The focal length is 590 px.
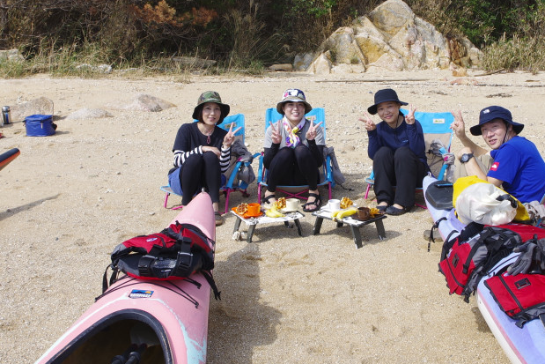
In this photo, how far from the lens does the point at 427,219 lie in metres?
5.08

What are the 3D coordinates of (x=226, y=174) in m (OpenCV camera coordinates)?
(-0.40, -0.07, 5.42)

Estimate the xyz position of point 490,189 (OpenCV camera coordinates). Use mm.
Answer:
(1283, 41, 3398)

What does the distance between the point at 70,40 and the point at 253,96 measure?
221 inches

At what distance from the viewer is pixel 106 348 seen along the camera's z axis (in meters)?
3.10

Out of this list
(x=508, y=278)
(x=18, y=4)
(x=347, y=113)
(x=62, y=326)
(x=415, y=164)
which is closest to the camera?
(x=508, y=278)

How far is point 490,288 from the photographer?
2.96 m

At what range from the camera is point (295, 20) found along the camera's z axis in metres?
15.5

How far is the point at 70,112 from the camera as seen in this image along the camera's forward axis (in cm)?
933

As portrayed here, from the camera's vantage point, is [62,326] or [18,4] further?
[18,4]

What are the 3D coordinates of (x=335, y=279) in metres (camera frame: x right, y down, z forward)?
(0.44, 0.67, 4.12)

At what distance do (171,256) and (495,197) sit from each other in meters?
1.85

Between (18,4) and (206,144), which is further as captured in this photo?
(18,4)

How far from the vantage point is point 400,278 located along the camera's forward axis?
4.08 m

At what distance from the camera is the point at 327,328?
3.53 meters

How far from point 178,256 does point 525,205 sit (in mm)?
2234

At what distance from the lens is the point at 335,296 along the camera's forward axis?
3.88 meters

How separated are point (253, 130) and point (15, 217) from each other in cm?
358

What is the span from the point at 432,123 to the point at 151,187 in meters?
2.91

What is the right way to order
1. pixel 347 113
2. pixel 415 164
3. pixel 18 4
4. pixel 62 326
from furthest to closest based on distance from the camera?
pixel 18 4 > pixel 347 113 > pixel 415 164 > pixel 62 326

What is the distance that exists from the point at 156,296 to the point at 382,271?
1.81m

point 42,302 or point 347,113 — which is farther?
point 347,113

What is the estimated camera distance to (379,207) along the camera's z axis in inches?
206
